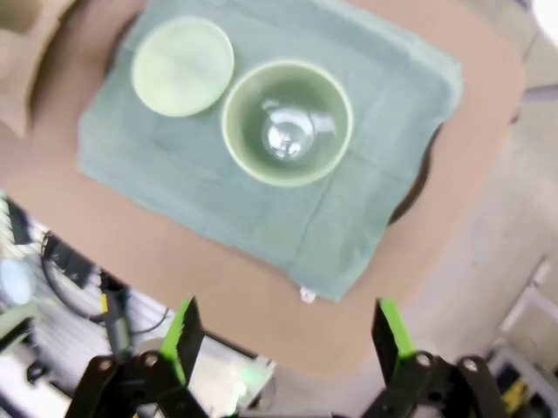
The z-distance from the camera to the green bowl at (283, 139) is 33.3 centimetres.
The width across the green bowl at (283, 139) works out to 8.8 centimetres.
